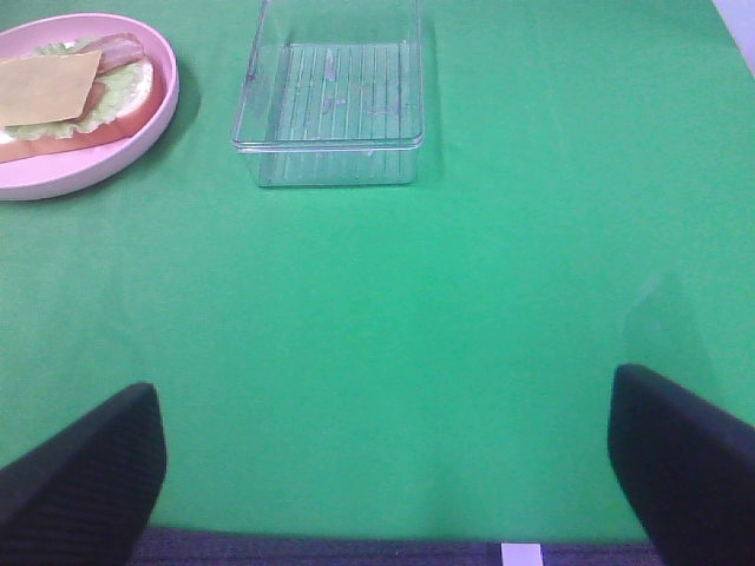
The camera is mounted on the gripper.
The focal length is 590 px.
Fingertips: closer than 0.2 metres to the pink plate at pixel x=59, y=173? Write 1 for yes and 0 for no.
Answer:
0
